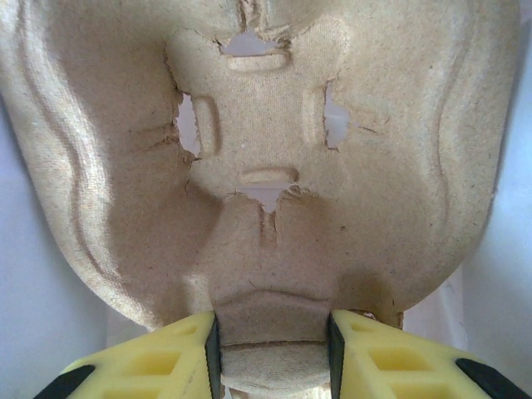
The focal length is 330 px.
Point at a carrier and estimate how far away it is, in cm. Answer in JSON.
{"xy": [266, 165], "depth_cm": 10.3}
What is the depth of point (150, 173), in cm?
9.0
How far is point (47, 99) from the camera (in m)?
0.07
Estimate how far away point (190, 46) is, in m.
0.09
